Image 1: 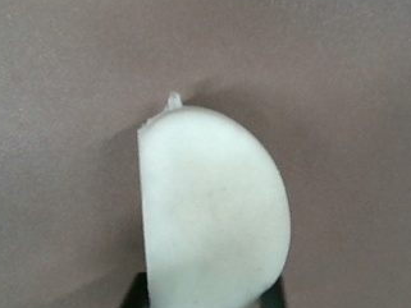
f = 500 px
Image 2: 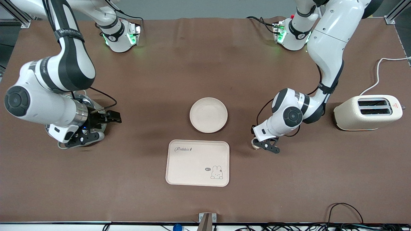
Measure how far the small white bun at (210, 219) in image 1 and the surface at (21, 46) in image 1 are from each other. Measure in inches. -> around 3.2 inches
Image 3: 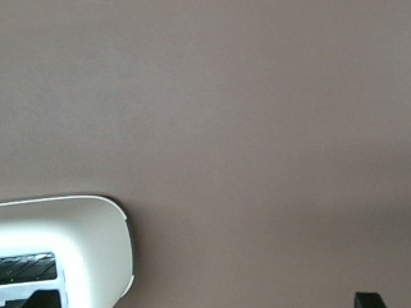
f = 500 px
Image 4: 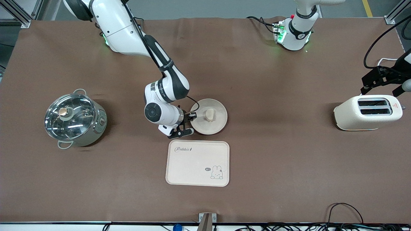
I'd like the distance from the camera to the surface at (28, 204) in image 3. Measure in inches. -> around 24.3 inches
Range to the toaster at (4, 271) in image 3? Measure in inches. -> around 21.2 inches
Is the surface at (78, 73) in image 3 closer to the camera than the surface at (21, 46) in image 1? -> no
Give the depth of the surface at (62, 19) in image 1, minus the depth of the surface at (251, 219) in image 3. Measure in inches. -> -18.2 inches
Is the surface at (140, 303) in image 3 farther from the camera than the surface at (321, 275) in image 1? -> yes
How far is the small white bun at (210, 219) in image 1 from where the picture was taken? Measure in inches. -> around 5.6 inches
